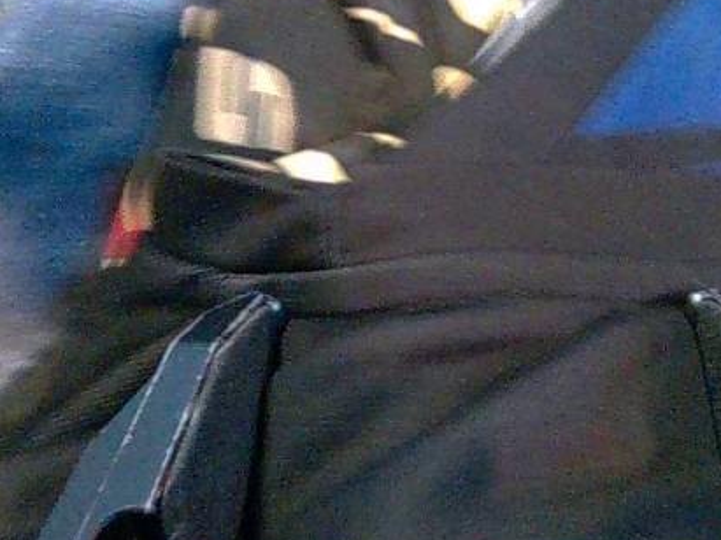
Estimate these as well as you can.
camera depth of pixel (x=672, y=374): 10.4 centimeters
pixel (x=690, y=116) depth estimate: 11.9 centimeters
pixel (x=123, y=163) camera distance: 11.4 centimeters
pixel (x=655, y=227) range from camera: 11.2 centimeters
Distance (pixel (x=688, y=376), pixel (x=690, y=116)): 4.6 centimeters
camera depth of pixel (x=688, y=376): 10.4 centimeters
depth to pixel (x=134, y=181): 11.3 centimeters
